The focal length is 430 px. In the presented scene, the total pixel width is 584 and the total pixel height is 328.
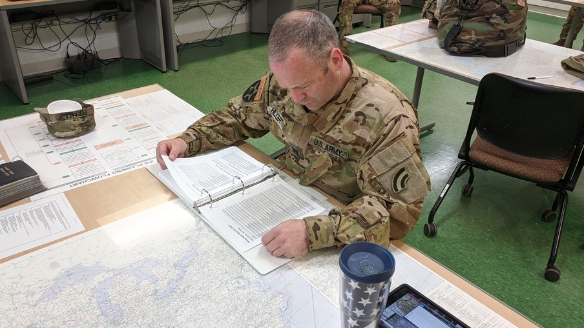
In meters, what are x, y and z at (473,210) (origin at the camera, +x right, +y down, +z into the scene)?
(1.00, 0.25, 2.39)

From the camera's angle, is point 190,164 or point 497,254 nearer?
point 190,164

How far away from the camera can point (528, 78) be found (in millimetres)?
2135

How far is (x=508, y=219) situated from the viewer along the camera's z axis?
91.1 inches

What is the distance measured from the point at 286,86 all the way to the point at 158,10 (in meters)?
2.96

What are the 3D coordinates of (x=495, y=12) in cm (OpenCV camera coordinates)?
(108, -80, 231)

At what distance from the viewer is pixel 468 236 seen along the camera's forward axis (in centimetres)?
219

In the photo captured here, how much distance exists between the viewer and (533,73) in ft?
7.29

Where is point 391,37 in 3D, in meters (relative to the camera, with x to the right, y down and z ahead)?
(0.62, -0.80, 2.73)

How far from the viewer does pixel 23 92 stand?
127 inches

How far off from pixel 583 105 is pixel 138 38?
3778 millimetres

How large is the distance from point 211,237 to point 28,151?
2.62ft

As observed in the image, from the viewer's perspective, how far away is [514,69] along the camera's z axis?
2.27 metres

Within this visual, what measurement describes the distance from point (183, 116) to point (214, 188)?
57 centimetres

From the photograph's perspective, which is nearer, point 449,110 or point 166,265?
point 166,265

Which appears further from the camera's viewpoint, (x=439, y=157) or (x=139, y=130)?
(x=439, y=157)

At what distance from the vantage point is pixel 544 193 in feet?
8.37

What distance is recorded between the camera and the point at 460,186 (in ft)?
8.48

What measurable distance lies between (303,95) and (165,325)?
0.68 m

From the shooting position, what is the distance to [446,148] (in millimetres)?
2963

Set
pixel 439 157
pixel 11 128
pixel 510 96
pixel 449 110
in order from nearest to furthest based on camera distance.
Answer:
pixel 11 128 < pixel 510 96 < pixel 439 157 < pixel 449 110

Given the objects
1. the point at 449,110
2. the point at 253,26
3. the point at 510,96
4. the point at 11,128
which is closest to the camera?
the point at 11,128

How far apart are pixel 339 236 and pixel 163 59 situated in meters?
3.36
